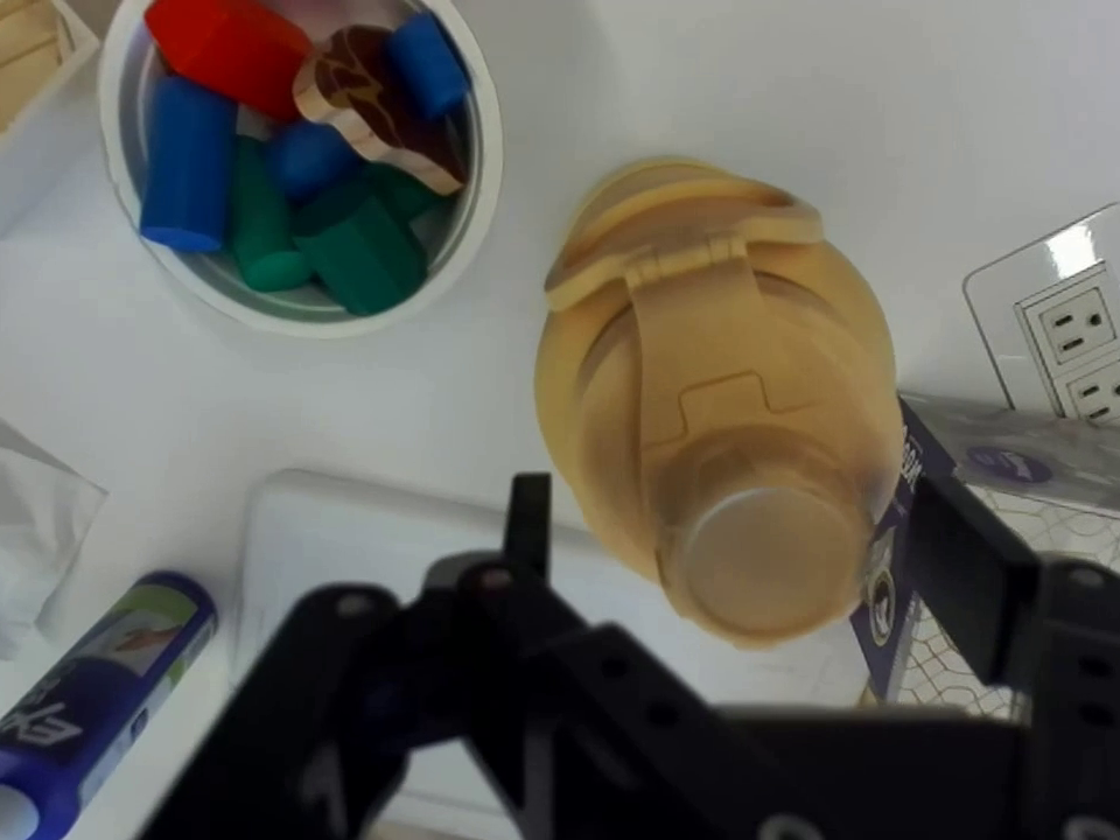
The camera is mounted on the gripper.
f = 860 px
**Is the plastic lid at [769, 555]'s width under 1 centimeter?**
no

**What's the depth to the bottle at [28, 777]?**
Looks like 32.6 centimeters.

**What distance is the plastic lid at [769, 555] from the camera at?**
Roughly 14.3 centimeters from the viewpoint.

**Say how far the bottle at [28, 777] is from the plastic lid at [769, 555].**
Approximately 32.3 centimeters.

